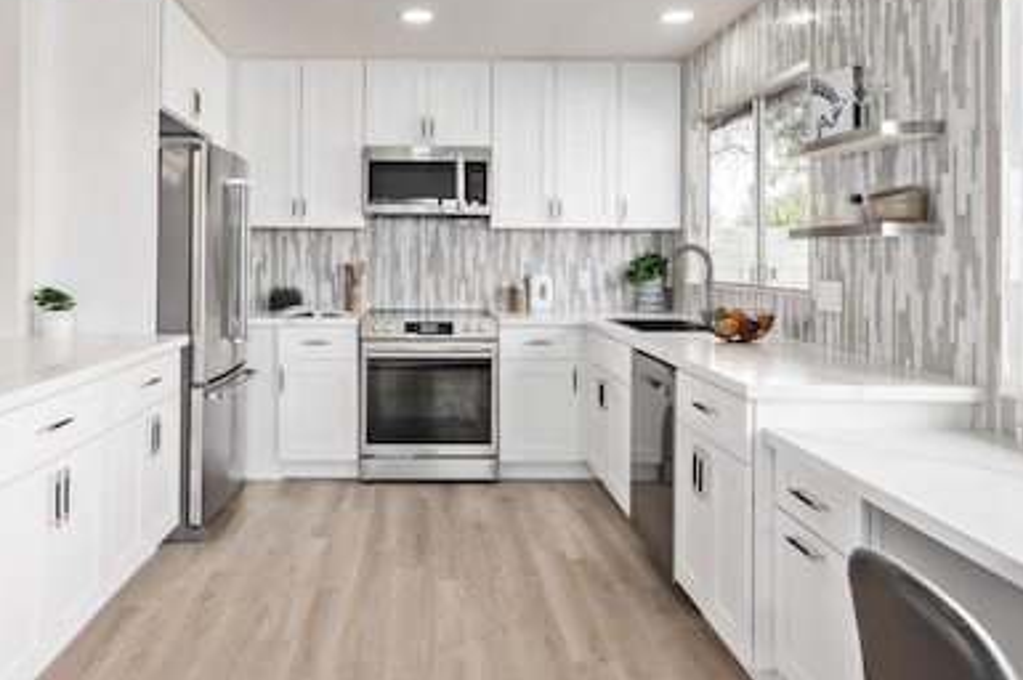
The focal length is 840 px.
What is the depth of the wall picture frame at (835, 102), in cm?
296.9
